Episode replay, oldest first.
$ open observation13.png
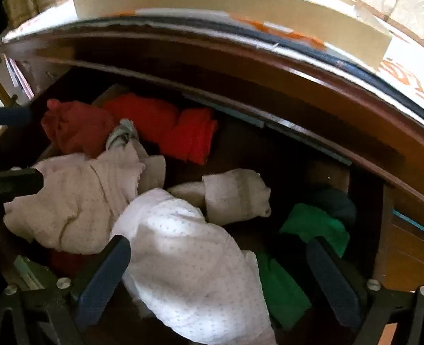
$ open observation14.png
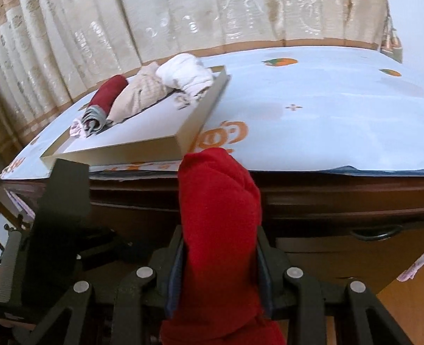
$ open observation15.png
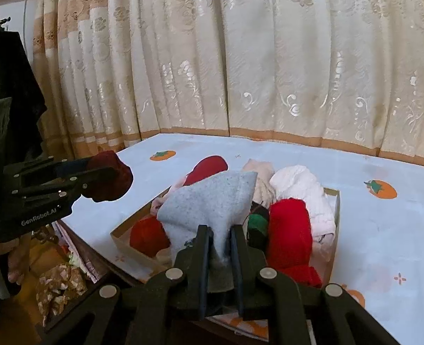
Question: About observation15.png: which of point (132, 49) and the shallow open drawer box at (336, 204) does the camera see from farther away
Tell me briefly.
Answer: Point (132, 49), it's more distant.

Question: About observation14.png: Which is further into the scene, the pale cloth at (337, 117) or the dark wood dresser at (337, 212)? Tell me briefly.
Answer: It would be the pale cloth.

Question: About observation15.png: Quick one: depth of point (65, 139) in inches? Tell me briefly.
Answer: Point (65, 139) sits about 51.8 inches away.

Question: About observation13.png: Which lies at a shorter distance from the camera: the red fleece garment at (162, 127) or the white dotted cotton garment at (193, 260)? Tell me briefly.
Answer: The white dotted cotton garment.

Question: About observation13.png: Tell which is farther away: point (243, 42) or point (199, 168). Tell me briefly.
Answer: The more distant is point (199, 168).

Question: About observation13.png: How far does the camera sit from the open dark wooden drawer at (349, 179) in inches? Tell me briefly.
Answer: Looks like 9.2 inches.

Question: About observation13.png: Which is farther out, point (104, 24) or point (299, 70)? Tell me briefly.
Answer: The farther one is point (104, 24).

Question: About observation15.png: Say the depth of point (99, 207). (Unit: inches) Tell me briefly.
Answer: That's 16.5 inches.

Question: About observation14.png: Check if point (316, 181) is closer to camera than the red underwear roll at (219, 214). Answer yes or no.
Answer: no

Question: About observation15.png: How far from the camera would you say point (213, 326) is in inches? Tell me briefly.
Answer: 7.5 inches.

